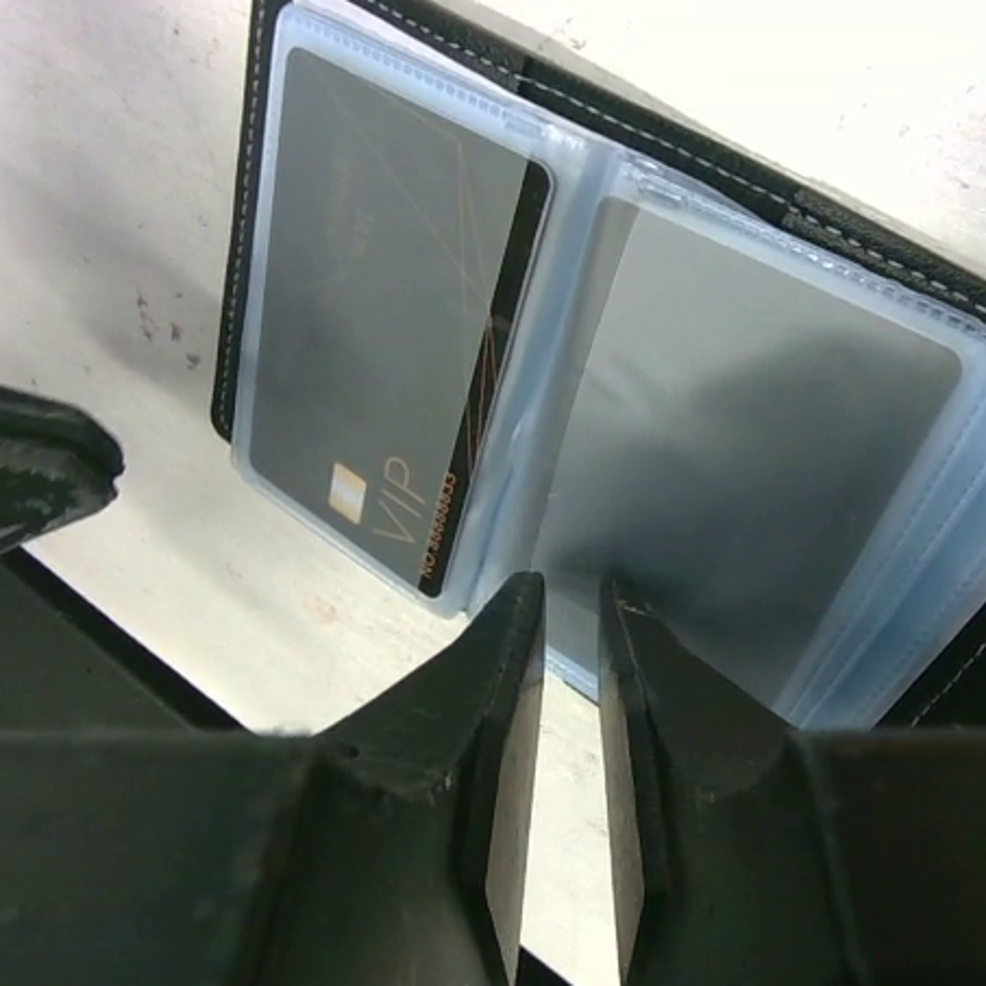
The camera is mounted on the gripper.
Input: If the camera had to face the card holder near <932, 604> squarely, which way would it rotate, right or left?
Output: right
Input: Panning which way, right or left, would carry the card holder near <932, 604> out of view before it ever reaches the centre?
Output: left
